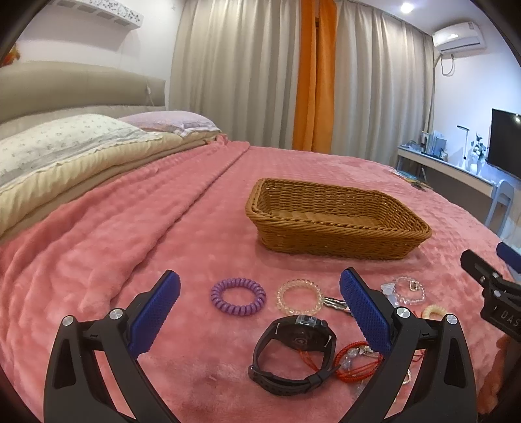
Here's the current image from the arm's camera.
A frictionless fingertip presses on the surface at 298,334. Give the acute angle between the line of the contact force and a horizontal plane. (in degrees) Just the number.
10
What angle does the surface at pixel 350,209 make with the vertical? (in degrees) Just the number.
31
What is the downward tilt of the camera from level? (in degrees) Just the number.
24
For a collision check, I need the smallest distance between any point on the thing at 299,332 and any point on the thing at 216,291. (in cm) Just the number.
3.3
